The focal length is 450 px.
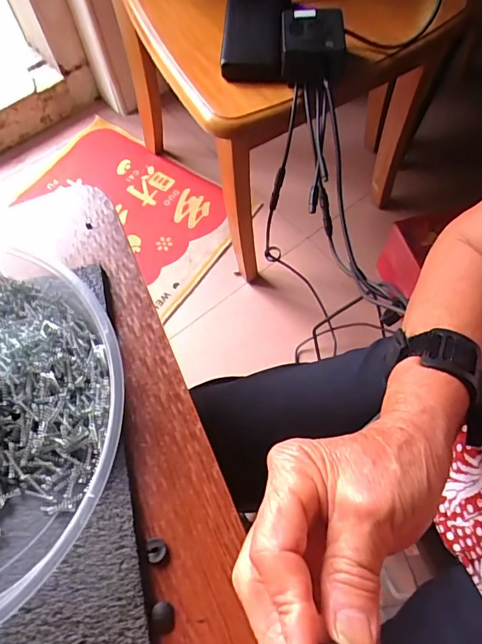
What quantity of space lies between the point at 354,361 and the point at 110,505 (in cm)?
25.0

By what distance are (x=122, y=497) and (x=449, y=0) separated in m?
0.686

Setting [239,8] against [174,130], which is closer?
[239,8]

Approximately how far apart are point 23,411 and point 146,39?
577 millimetres

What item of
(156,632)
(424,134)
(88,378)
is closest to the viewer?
(156,632)

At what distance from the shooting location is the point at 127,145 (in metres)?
1.029

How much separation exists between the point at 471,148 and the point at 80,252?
3.049 feet

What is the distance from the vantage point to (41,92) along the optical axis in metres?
1.011

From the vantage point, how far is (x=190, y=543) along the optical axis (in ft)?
0.824

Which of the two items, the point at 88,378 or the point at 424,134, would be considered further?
the point at 424,134

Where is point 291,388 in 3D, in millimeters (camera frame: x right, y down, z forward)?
(46, 60, 403)

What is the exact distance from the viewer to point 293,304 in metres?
0.882

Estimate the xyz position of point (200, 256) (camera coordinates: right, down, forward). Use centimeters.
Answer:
(-8.4, -13.7, 93.9)

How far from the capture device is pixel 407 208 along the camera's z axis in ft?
3.178

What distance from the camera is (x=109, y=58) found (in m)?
0.915

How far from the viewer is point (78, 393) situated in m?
0.269

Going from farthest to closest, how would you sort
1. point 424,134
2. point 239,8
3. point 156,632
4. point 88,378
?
point 424,134
point 239,8
point 88,378
point 156,632

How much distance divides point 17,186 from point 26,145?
9.7 centimetres

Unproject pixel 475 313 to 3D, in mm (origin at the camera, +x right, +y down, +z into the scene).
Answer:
(152, -5, 289)

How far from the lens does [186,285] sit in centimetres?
91.8

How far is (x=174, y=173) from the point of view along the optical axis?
1016 mm

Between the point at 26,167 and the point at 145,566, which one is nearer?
the point at 145,566
